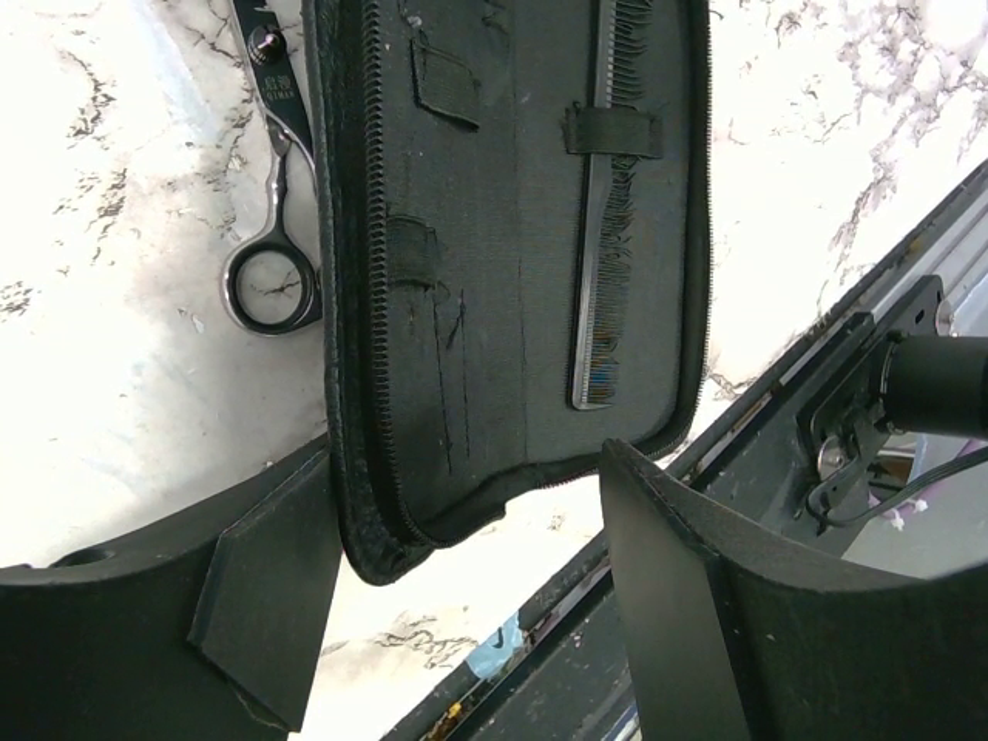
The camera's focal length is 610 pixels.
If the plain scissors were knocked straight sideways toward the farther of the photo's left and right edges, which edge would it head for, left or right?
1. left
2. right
2
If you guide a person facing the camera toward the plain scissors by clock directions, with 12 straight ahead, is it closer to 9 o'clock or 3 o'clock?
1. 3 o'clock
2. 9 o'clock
1
